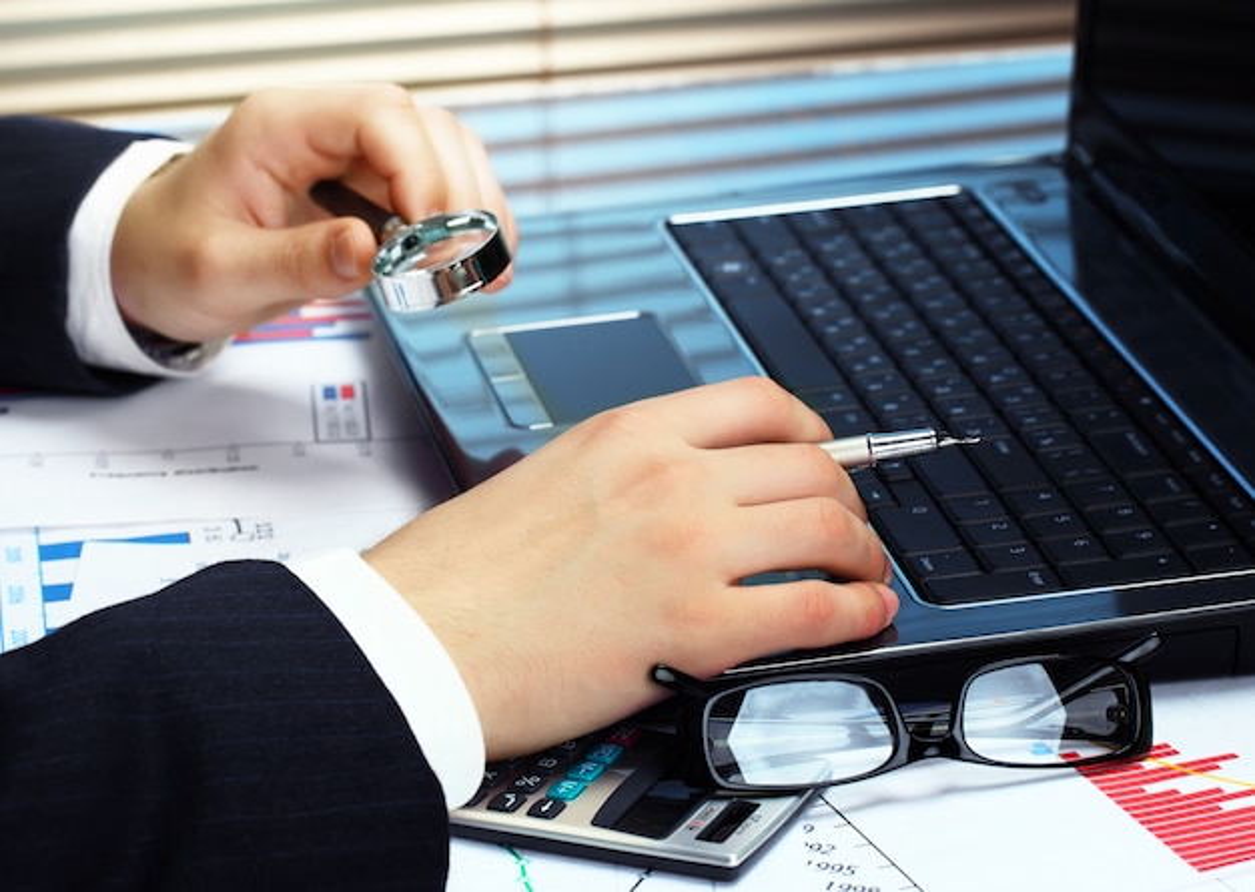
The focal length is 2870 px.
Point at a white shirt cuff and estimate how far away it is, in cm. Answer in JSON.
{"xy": [405, 666], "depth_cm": 82.4}
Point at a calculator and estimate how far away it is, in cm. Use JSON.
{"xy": [622, 808], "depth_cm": 81.4}
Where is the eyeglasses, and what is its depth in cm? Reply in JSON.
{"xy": [899, 736], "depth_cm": 82.9}
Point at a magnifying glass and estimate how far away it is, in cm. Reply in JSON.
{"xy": [424, 251], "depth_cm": 98.6}
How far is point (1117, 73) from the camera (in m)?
1.122
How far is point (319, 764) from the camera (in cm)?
80.3
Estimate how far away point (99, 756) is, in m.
0.799
